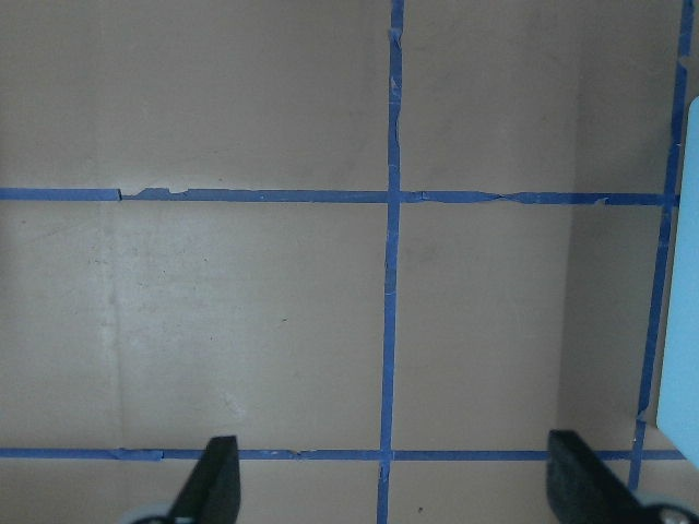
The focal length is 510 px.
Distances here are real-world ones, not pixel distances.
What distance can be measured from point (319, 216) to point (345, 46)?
0.460 feet

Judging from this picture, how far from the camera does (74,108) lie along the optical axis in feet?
1.37

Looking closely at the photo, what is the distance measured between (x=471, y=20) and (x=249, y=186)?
0.743 feet

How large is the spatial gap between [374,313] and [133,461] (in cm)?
26.5

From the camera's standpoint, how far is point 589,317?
455mm

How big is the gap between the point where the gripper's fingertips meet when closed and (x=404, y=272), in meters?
0.29

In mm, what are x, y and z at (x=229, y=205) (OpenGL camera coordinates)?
(-104, 48, -434)

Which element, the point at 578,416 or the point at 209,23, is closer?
the point at 209,23

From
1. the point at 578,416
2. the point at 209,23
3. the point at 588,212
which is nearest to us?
the point at 209,23

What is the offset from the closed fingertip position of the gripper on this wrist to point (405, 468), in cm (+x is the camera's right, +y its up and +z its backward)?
(3.9, -13.7, -31.8)

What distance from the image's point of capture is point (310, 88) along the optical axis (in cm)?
41.8

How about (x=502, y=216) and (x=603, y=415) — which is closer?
(x=502, y=216)

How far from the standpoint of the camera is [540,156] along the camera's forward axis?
430mm

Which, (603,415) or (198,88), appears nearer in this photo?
(198,88)

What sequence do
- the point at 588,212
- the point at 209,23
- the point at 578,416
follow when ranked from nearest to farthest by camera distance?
the point at 209,23
the point at 588,212
the point at 578,416

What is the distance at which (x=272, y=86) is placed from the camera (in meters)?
0.42

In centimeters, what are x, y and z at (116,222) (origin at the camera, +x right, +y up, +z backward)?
(-20.2, 3.4, -43.5)

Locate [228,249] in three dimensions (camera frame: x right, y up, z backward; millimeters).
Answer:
(-107, 11, -440)

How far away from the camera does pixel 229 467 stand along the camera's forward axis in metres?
0.14

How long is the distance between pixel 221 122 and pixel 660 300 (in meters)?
0.41

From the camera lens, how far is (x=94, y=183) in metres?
0.43

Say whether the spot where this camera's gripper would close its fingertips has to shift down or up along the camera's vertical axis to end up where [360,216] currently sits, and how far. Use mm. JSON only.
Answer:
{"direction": "up", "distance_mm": 97}

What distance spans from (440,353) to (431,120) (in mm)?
204

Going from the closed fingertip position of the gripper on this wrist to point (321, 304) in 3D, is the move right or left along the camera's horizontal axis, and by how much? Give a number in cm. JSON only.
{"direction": "left", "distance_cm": 3.8}

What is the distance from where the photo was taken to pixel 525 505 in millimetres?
487

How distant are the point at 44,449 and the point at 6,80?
0.33 meters

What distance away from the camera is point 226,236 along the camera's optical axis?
17.27 inches
